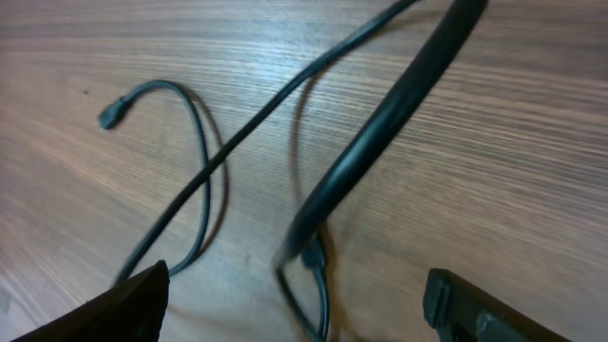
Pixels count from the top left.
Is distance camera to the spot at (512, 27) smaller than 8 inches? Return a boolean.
True

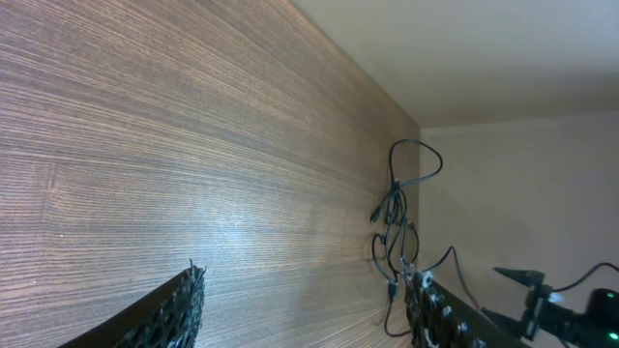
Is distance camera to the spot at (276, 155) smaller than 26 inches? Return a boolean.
True

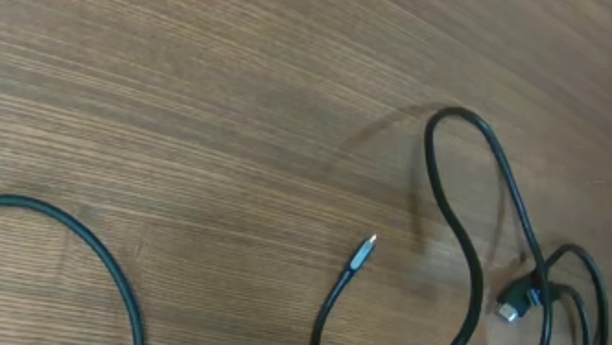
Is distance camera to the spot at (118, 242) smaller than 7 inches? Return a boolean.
False

